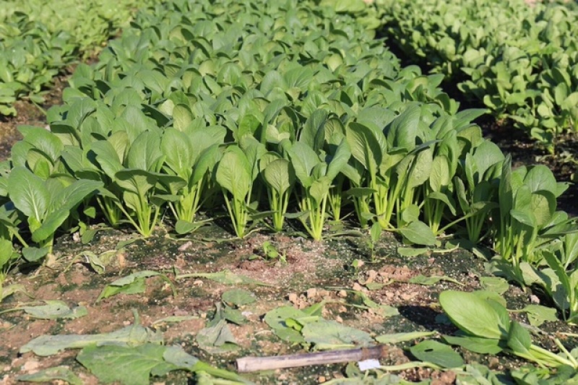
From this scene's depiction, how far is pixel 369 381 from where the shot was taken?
2.23 meters

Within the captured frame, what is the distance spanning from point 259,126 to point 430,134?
0.91 meters

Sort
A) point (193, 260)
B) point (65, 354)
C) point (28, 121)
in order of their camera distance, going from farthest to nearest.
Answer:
point (28, 121), point (193, 260), point (65, 354)

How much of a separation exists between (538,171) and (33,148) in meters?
2.41

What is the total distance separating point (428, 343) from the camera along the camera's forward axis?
95.4 inches

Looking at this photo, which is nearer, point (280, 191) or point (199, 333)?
point (199, 333)

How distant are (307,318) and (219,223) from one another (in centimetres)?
113

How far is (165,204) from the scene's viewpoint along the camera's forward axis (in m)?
3.61

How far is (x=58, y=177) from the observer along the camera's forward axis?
3166 millimetres

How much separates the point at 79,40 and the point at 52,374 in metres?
6.74

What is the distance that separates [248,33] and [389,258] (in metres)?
3.87

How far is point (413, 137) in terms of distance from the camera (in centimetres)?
322

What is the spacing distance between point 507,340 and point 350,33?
4.90 meters

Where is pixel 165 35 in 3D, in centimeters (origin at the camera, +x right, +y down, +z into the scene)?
(-116, -148, 629)

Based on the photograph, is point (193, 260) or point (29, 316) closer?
point (29, 316)

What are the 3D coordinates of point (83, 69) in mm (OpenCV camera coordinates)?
(-1511, -903, 4906)

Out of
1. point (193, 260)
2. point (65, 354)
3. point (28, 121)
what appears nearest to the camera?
point (65, 354)

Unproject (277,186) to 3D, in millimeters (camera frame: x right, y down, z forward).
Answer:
(-59, -29, 3299)

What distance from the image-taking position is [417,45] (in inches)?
320

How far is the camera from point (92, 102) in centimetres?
376

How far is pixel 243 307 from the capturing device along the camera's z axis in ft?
8.90

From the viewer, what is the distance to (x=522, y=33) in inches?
277

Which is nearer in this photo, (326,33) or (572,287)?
(572,287)
